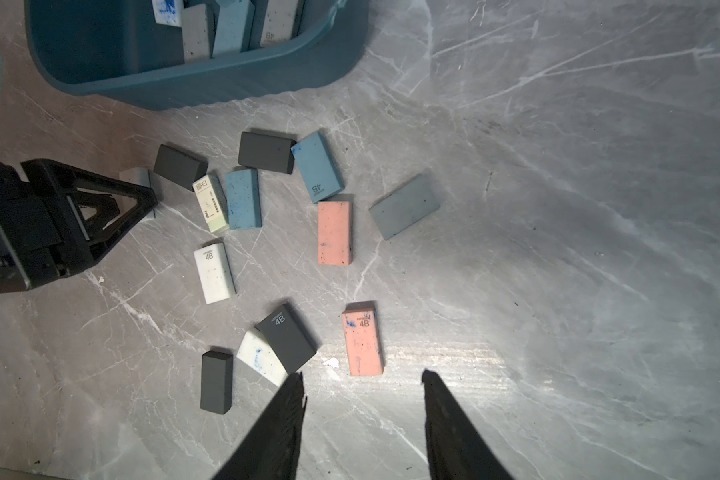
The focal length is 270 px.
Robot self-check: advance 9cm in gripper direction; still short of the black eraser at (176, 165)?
Yes
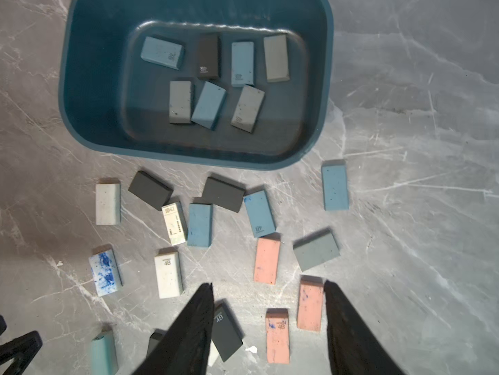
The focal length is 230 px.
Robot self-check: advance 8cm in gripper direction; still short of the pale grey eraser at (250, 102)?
Yes
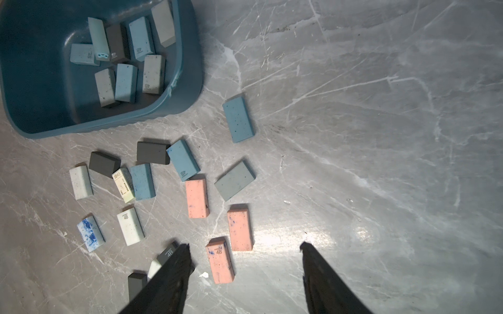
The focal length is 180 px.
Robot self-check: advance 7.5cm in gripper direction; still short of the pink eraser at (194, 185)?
Yes
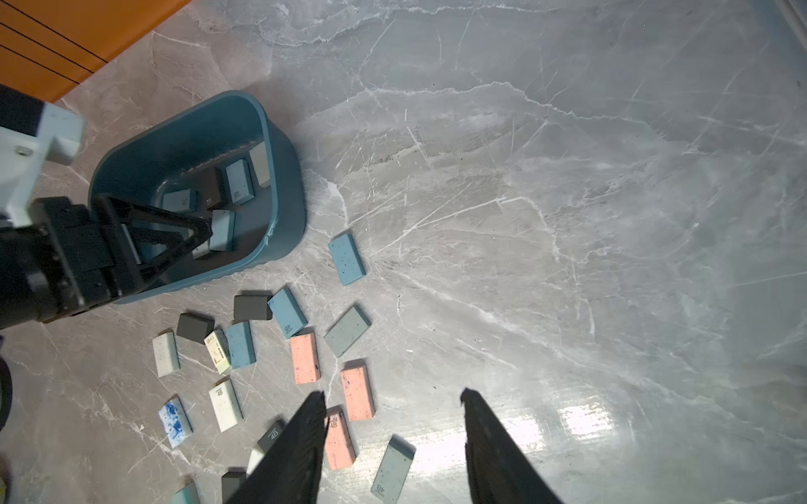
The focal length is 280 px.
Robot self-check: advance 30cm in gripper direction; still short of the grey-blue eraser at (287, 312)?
No
